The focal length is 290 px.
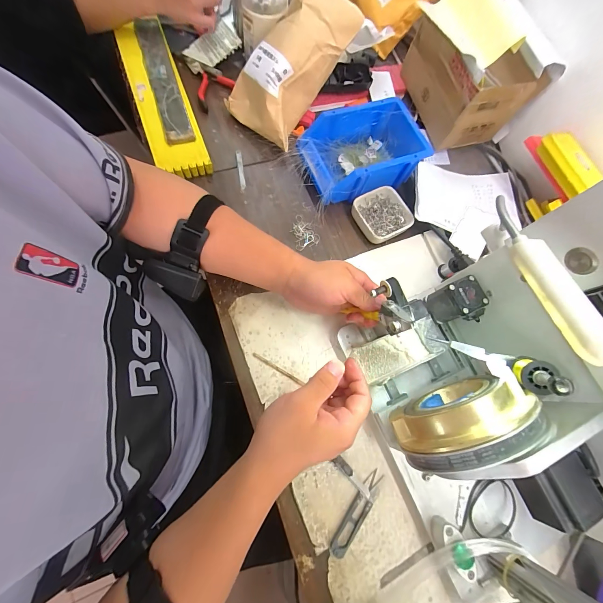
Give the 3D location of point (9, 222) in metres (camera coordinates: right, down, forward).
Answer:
(-0.207, -0.056, 0.209)

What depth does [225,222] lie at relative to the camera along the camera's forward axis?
34.9 centimetres

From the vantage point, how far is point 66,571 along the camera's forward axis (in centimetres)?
26.6

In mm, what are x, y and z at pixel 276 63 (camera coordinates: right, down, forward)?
(-37, -351, 432)

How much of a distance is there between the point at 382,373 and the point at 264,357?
0.529 feet

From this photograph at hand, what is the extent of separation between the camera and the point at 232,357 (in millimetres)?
401

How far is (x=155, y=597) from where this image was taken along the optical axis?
0.783 ft

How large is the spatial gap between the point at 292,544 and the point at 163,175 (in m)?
0.455

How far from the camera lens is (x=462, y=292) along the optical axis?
0.349 metres

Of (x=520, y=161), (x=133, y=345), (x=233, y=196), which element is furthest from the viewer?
(x=520, y=161)

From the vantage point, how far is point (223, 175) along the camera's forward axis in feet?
1.581

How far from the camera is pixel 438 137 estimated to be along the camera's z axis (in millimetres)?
532

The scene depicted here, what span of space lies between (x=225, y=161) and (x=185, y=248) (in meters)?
0.239

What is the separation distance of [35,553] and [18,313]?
0.154 m

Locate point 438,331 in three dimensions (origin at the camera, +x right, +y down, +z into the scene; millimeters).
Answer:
(185, 40, 395)

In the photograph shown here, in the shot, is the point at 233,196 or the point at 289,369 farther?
the point at 233,196

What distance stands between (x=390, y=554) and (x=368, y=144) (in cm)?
61.6

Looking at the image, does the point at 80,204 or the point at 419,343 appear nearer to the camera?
the point at 80,204

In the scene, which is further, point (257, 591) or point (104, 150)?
point (257, 591)

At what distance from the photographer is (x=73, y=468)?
224 millimetres

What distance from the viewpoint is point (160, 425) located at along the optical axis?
0.316 m

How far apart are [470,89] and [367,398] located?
48.2 centimetres

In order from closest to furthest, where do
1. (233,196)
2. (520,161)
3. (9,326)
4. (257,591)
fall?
(9,326)
(233,196)
(520,161)
(257,591)
